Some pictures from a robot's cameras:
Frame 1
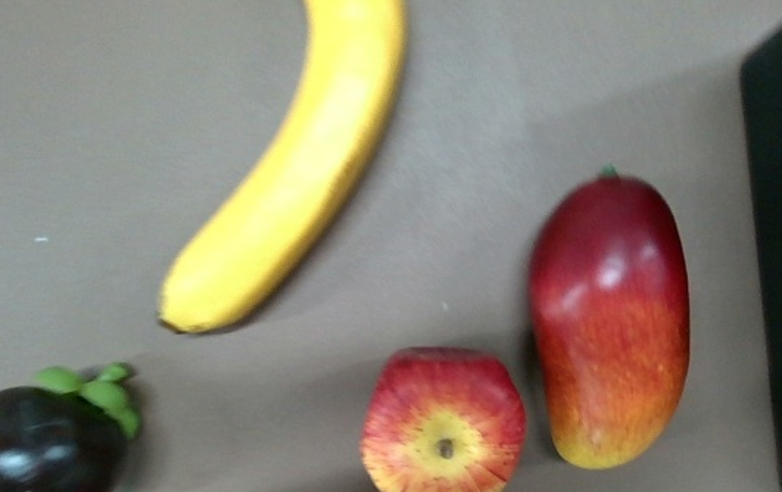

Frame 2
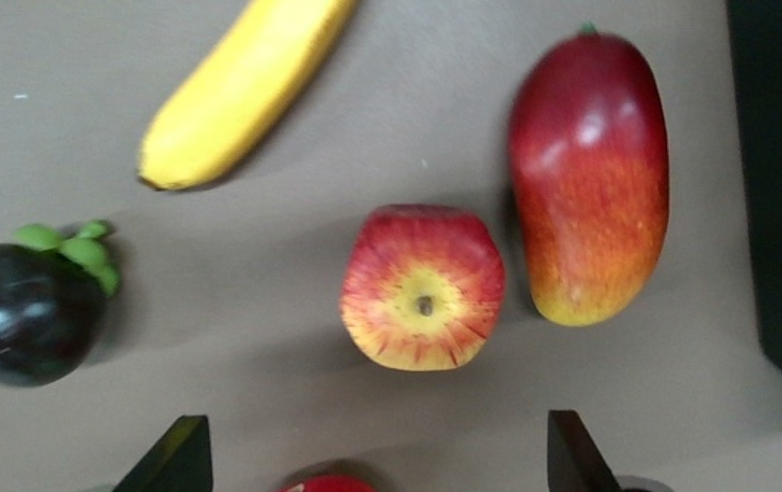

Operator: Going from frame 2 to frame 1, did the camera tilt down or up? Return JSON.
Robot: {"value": "up"}
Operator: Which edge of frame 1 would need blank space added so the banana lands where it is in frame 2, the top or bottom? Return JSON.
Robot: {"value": "bottom"}
